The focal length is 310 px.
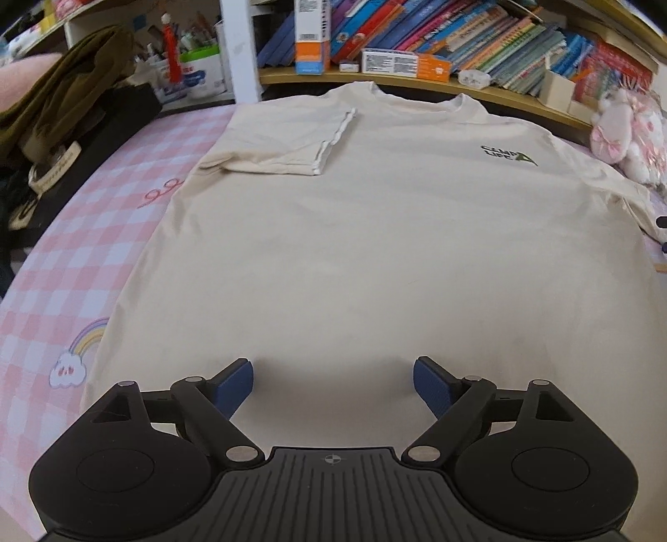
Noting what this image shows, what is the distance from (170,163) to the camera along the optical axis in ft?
1.019

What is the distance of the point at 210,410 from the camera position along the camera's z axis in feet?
0.254

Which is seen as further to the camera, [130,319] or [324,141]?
[324,141]

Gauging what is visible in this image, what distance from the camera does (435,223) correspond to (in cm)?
23.3

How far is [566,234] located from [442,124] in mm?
227

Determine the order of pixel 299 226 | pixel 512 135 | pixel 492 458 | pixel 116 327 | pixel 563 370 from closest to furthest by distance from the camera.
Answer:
pixel 492 458, pixel 563 370, pixel 116 327, pixel 299 226, pixel 512 135

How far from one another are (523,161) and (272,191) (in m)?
0.304

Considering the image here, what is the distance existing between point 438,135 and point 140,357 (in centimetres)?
38.3

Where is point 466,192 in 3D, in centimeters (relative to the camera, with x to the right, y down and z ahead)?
(12.2, -8.7, 26.2)

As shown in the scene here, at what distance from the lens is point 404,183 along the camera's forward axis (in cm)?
26.7

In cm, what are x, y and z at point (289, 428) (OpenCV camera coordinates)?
(-2.2, 7.0, 14.1)

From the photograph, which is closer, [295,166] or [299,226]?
[299,226]

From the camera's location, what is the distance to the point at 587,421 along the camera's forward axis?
5.9 centimetres

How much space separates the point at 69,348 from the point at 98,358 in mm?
39

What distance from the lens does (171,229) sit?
232 mm

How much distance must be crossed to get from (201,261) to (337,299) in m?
0.102

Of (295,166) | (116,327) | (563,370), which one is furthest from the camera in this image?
(295,166)

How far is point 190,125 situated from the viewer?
0.389 metres

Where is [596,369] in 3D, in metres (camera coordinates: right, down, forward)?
(0.178, 0.056, 0.150)

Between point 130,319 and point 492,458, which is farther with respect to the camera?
point 130,319

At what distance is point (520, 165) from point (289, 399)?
0.355m

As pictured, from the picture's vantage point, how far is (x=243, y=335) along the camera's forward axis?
0.173 metres

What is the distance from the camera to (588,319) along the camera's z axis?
0.175 meters
